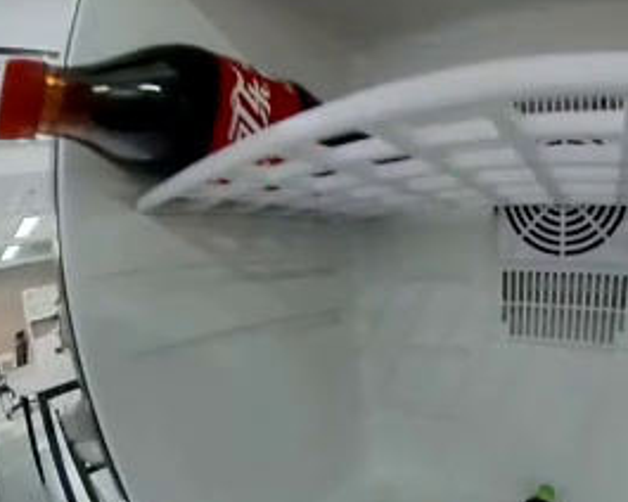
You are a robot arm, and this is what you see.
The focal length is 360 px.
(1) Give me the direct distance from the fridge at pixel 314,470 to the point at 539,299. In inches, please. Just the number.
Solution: 8.6
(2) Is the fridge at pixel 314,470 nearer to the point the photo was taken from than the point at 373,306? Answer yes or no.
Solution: Yes.
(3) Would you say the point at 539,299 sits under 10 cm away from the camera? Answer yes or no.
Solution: No.
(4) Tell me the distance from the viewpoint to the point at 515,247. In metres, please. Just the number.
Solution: 0.217
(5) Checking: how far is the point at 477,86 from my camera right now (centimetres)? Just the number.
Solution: 8.1
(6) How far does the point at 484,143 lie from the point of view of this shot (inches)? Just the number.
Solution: 4.3
